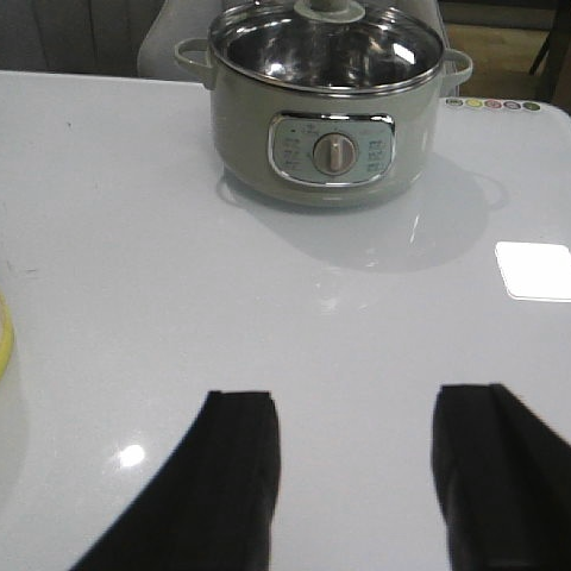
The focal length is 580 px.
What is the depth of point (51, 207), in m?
0.590
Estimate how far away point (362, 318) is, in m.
0.510
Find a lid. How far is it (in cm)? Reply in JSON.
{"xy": [380, 50], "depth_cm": 61.9}
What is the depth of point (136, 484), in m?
0.385
